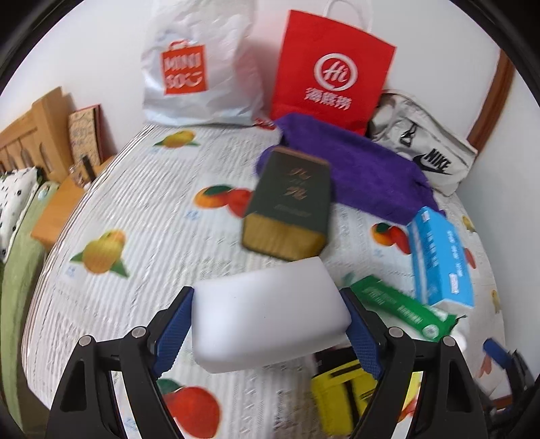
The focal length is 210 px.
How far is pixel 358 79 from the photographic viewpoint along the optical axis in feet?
0.998

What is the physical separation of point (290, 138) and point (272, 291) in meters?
0.286

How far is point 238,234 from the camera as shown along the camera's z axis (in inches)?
9.19

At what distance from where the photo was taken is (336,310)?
0.095 meters

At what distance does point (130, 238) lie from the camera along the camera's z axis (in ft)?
0.669

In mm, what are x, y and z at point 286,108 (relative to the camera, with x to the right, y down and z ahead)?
(43, -272, 387)

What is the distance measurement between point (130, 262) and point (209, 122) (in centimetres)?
29.6

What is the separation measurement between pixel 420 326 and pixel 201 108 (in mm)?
444

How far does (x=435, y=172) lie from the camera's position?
14.96 inches

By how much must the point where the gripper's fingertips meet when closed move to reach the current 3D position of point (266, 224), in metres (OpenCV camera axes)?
(0.000, -0.044, 0.052)

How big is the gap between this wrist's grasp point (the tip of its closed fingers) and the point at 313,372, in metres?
0.105

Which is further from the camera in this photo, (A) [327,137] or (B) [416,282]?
(A) [327,137]

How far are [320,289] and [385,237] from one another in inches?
8.88

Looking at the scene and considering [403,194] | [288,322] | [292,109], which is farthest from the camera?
[292,109]

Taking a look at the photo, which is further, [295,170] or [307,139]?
[307,139]

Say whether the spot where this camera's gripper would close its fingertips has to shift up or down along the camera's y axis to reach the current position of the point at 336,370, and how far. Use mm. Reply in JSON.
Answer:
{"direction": "down", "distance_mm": 83}

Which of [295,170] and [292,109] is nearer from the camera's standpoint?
[295,170]

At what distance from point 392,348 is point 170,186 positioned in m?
0.293

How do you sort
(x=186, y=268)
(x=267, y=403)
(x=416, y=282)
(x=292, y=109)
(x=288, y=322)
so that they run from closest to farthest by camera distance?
(x=288, y=322) → (x=267, y=403) → (x=186, y=268) → (x=416, y=282) → (x=292, y=109)

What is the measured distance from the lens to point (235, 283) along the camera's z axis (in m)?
0.113

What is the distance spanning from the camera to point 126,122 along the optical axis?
1.562ft

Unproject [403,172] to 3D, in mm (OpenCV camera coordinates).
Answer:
(318, -146, 389)

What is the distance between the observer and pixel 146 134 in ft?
1.086

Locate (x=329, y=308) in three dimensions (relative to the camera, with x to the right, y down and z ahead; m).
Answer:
(0.032, 0.037, 0.097)

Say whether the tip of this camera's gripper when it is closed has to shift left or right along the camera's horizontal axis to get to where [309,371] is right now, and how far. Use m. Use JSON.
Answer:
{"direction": "right", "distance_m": 0.040}

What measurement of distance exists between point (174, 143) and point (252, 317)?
34.2cm

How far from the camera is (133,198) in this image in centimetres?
23.8
